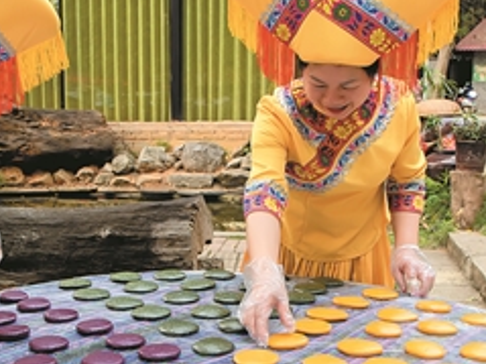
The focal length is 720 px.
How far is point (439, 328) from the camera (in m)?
1.668
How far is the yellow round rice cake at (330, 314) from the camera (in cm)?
177.1
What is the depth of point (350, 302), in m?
1.864
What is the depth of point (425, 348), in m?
1.532
